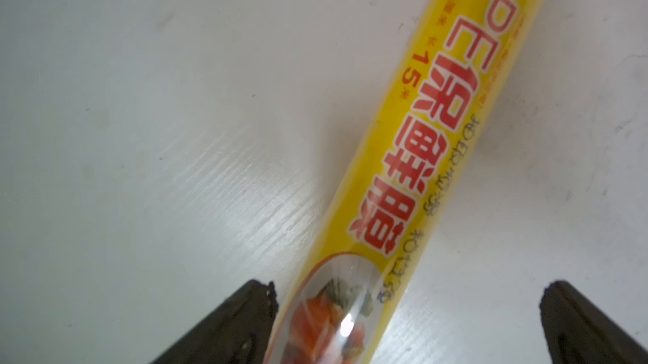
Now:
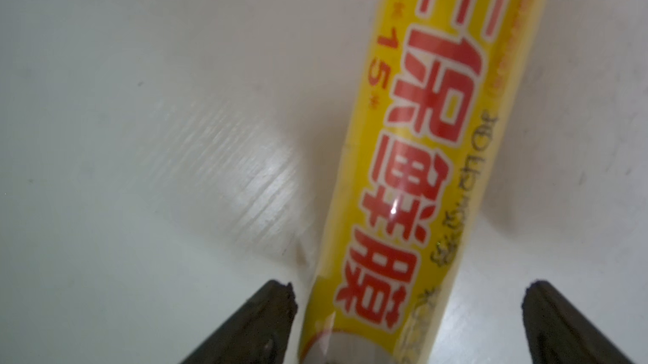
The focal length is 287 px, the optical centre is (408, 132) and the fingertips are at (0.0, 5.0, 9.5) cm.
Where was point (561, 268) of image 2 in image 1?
[550, 267]
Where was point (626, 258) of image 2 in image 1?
[605, 267]
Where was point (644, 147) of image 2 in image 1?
[616, 174]
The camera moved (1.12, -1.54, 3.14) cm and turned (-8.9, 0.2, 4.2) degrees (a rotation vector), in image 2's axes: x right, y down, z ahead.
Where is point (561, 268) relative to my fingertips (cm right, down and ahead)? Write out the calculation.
In image 1: (550, 267)
Lens distortion: small
With the camera's turn undone = (550, 267) rotated by (8.9, -0.2, -4.2) degrees = (548, 206)
Parallax in y = 206 - 268 = -62 px
Pixels from centre = 206 - 132 = 74 px
Depth = (focal length * move down - pixels from centre * move ahead) / parallax = (287 * (-1.54) - 74 * 3.14) / (-62) = (-441.98 - 232.36) / (-62) = -674.34 / (-62) = 10.9 cm
Right of the camera: about 5.9 cm
Down from the camera: about 4.8 cm
Offset = (right, down, depth) - fingertips = (5.9, 4.8, 10.9) - (0.0, 5.0, 9.5) = (5.9, -0.2, 1.4) cm
Is that point where the fingertips would close? no
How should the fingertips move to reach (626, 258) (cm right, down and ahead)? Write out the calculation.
In image 1: (605, 267)
Lens distortion: small
With the camera's turn undone = (605, 267) rotated by (8.9, -0.2, -4.2) degrees = (600, 202)
Parallax in y = 202 - 258 = -56 px
Pixels from centre = 202 - 132 = 70 px
Depth = (focal length * move down - pixels from centre * move ahead) / parallax = (287 * (-1.54) - 70 * 3.14) / (-56) = (-441.98 - 219.8) / (-56) = -661.78 / (-56) = 11.8 cm
Right of the camera: about 9.0 cm
Down from the camera: about 4.9 cm
Offset = (right, down, depth) - fingertips = (9.0, 4.9, 11.8) - (0.0, 5.0, 9.5) = (9.0, -0.1, 2.3) cm
Is that point where the fingertips would close? no
